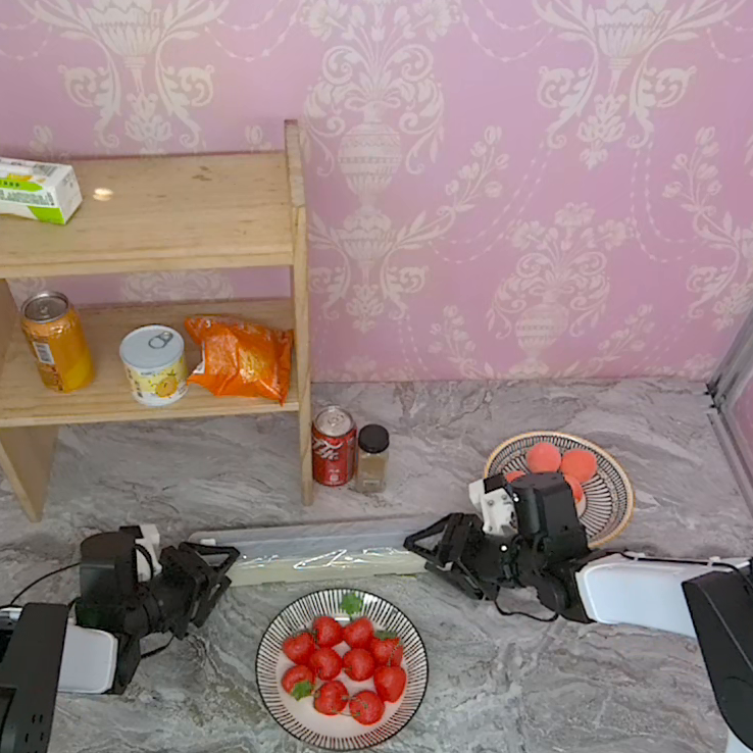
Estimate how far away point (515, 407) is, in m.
1.213
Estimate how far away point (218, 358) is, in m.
0.890
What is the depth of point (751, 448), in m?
1.210
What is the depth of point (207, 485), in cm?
110.9
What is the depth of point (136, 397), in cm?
91.3
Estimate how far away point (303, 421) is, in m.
0.939
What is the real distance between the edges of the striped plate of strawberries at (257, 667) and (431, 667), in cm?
20.6
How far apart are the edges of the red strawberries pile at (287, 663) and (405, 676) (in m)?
0.139
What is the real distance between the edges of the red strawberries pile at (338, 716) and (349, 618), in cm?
11.4
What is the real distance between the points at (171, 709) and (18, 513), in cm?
37.3
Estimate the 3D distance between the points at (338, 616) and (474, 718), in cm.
20.2
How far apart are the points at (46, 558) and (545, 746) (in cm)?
68.1
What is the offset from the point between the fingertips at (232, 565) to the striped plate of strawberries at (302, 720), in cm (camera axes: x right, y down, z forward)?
9.2, 16.6, -8.9
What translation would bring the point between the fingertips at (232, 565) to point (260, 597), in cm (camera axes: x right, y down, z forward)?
3.4, 4.6, 3.0
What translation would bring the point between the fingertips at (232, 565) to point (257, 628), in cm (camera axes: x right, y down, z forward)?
3.2, 8.0, 0.3
